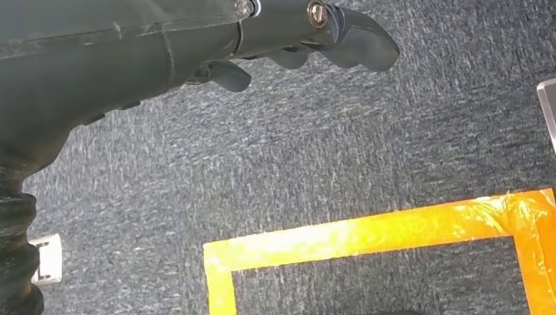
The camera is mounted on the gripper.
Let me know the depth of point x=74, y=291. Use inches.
About 37.3 in
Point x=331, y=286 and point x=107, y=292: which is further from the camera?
Point x=107, y=292
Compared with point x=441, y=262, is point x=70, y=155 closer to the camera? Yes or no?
No
